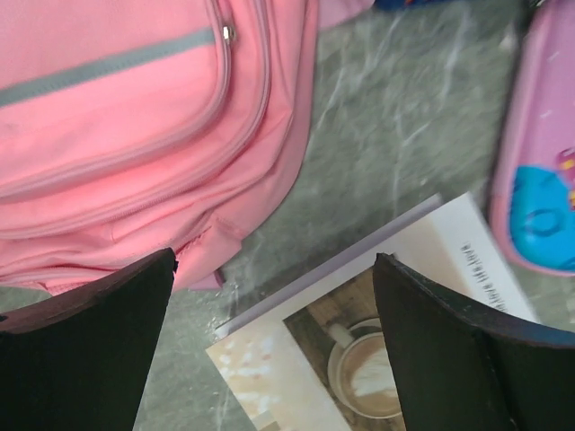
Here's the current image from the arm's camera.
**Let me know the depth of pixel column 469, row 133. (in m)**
0.293 m.

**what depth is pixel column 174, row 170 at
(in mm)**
240 mm.

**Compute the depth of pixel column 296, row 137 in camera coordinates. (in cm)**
27.7 cm.

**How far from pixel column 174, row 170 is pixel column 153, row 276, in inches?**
5.1 in.

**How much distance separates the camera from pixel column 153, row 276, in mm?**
126 mm.

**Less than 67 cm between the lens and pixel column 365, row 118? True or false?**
True.

